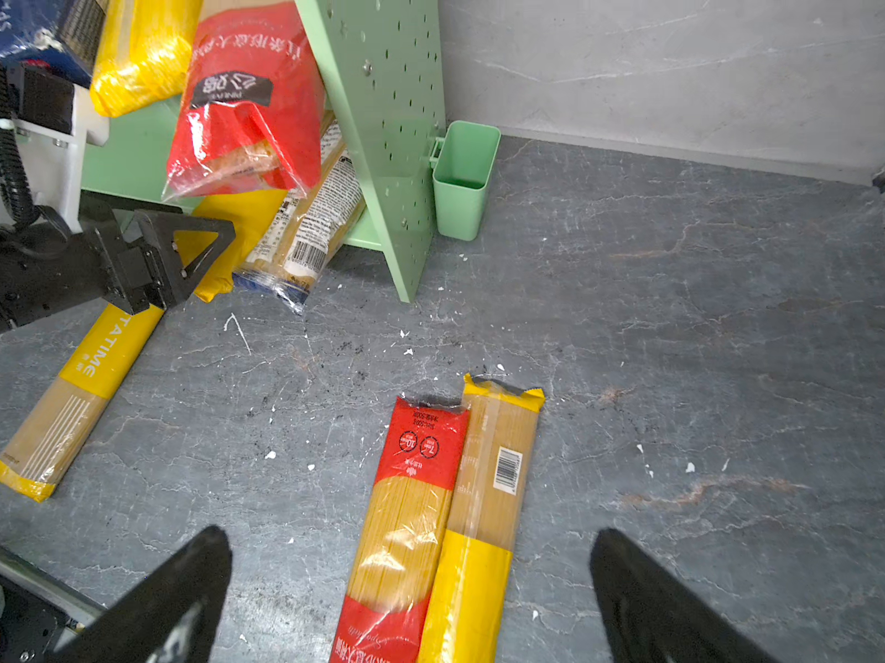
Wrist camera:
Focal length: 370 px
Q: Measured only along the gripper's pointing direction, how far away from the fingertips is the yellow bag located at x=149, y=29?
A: 9.2 inches
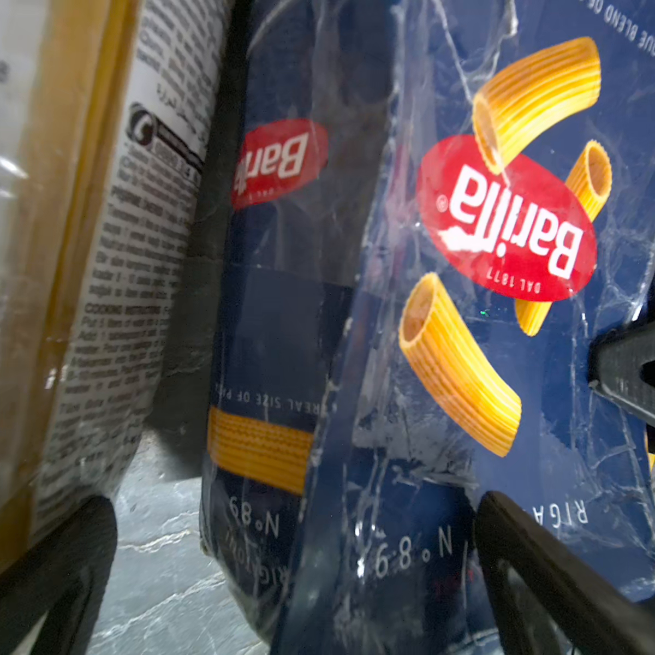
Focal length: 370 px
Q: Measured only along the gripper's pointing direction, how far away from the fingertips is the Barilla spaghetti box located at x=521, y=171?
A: 1.5 inches
